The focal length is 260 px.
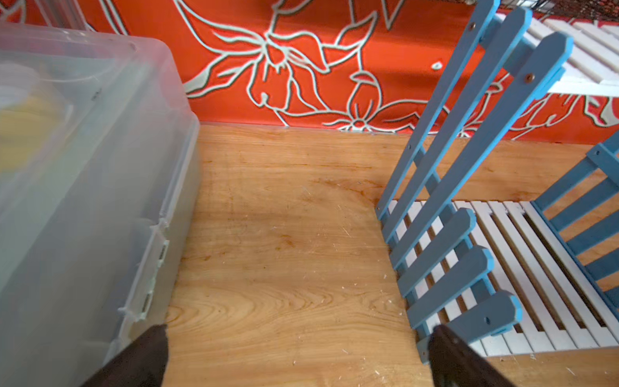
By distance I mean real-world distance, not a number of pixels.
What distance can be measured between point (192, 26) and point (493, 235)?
1.854 ft

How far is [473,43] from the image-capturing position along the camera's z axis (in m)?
0.236

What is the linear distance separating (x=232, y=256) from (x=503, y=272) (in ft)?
1.254

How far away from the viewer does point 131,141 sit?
213mm

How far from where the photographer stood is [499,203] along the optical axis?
1.560 feet

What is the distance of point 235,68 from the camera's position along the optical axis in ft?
1.519

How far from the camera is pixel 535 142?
0.632 m

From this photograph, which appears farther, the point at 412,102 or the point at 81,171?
the point at 412,102

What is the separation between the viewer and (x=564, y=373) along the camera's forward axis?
13.31 inches

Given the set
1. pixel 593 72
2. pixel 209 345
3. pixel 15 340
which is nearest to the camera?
pixel 15 340

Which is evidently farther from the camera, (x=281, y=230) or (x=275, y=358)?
(x=281, y=230)

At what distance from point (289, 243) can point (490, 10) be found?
31.7 cm

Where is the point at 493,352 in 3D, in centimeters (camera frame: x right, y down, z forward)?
(21.2, 17.3, 32.3)

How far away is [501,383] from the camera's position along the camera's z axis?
0.224ft

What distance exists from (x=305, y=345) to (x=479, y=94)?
29.6 centimetres

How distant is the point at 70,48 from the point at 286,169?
1.026 ft

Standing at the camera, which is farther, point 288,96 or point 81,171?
point 288,96

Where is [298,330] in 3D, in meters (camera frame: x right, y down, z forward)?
(-0.015, 0.153, 0.318)

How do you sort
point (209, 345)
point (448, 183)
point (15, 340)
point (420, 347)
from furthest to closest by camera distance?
1. point (420, 347)
2. point (209, 345)
3. point (448, 183)
4. point (15, 340)

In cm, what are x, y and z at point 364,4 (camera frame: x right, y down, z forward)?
(8.6, -28.0, 41.7)

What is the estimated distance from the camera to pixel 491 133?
21.8 centimetres

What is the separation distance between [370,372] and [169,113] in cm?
34.8

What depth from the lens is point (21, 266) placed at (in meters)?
0.131
